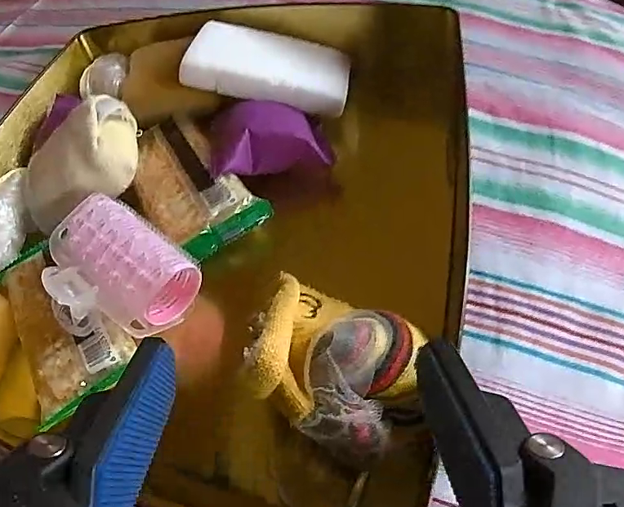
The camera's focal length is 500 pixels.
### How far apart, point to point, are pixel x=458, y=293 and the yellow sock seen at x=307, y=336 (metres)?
0.05 meters

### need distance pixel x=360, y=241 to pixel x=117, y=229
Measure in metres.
0.12 meters

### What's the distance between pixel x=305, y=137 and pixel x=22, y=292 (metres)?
0.17 meters

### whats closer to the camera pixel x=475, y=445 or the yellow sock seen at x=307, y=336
pixel x=475, y=445

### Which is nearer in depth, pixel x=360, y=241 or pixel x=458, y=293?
pixel x=458, y=293

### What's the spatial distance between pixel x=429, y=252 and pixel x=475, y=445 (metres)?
0.16 meters

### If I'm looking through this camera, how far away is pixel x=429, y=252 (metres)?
0.24 meters

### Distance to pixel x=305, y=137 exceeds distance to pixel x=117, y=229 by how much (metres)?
0.05 meters

